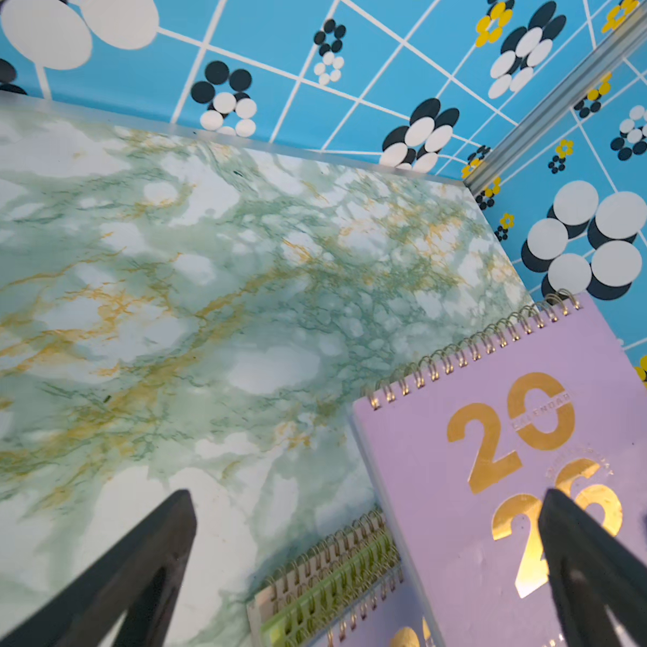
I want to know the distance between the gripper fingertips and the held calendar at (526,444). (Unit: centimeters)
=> 12.5cm
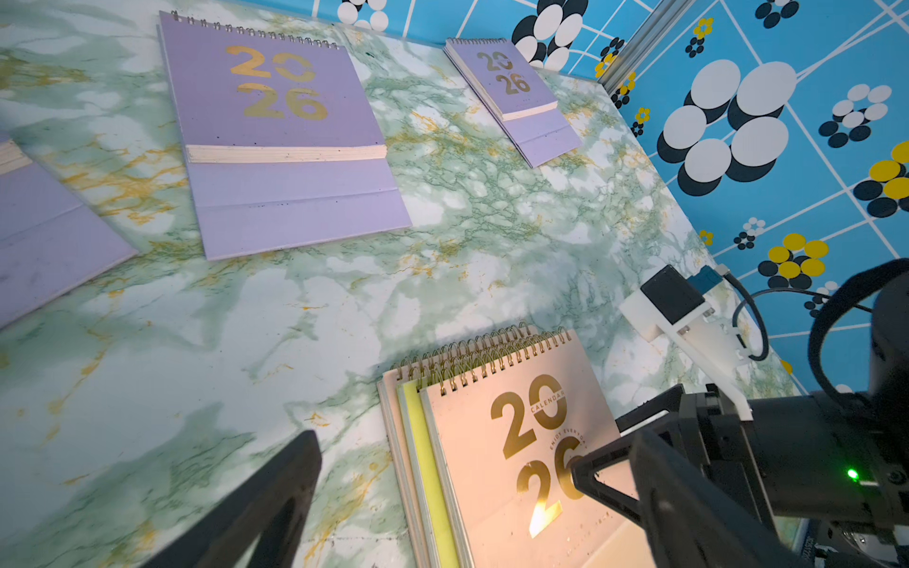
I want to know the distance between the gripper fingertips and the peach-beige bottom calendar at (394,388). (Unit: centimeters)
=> 14.1cm
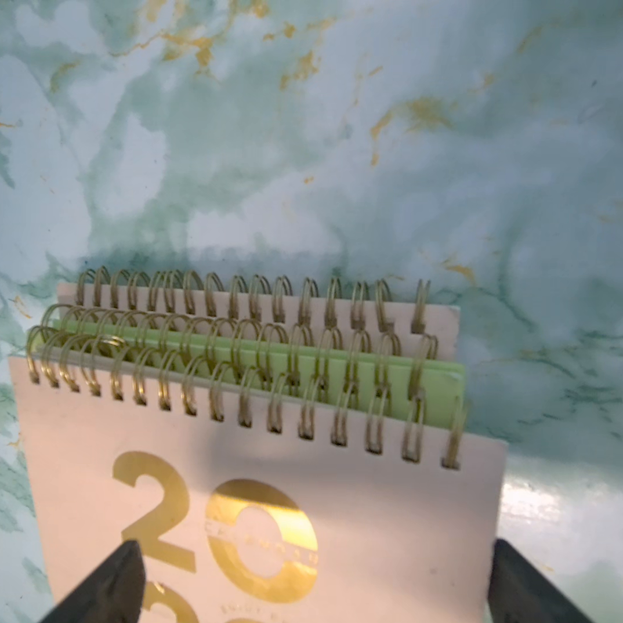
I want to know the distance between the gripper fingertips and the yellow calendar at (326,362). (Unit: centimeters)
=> 4.7cm
